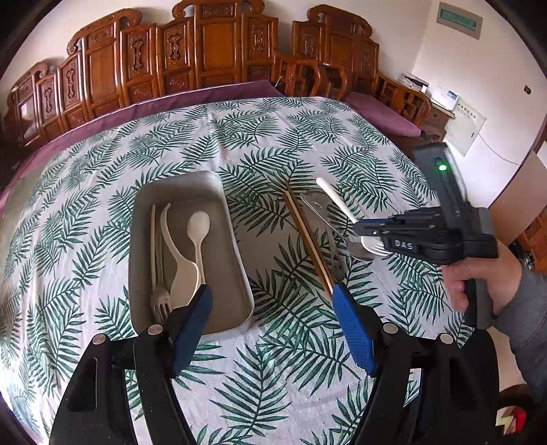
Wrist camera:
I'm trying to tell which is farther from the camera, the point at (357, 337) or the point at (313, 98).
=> point at (313, 98)
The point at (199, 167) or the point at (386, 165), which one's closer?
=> point at (199, 167)
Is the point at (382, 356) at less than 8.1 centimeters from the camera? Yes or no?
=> Yes.
